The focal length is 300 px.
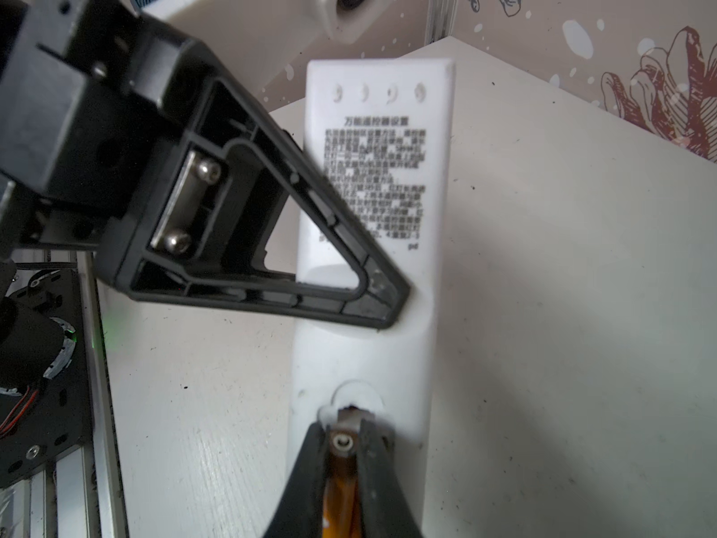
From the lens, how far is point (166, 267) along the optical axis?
82 millimetres

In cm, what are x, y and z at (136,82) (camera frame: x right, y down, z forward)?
(-5.4, -4.2, 6.9)

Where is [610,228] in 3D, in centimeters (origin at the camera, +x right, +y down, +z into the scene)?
(27.6, -4.2, 34.7)

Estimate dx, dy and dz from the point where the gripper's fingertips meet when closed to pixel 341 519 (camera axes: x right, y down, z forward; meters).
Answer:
(0.001, 0.013, -0.014)

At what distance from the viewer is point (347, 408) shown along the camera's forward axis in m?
0.098

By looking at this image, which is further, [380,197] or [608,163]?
[608,163]

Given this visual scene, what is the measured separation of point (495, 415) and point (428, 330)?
0.666 feet

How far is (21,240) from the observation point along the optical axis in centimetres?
7.1

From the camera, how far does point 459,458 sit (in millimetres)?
239

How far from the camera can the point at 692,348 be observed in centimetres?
27.7

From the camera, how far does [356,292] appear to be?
91mm

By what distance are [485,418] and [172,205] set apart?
265mm

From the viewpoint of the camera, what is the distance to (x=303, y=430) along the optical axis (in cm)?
9.9

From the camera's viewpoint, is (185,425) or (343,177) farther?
(185,425)

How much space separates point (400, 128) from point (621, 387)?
0.967 ft

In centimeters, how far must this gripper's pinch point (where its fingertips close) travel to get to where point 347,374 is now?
1.8

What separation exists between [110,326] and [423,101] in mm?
368

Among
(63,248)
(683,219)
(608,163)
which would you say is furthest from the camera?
(608,163)

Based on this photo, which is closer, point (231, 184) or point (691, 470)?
point (231, 184)

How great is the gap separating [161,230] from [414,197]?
74 mm

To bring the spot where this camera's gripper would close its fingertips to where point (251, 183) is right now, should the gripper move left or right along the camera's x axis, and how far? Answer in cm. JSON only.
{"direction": "left", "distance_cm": 2.8}

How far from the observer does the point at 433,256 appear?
96 millimetres

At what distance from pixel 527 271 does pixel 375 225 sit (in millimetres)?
283

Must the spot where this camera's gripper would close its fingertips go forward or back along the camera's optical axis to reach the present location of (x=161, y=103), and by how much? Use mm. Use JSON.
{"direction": "back", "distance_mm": 25}

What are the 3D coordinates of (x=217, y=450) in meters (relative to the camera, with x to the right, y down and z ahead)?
(-0.117, 0.140, 0.245)

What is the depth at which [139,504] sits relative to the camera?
0.746ft

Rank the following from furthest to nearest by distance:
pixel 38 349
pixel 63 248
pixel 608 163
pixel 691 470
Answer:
1. pixel 608 163
2. pixel 38 349
3. pixel 691 470
4. pixel 63 248
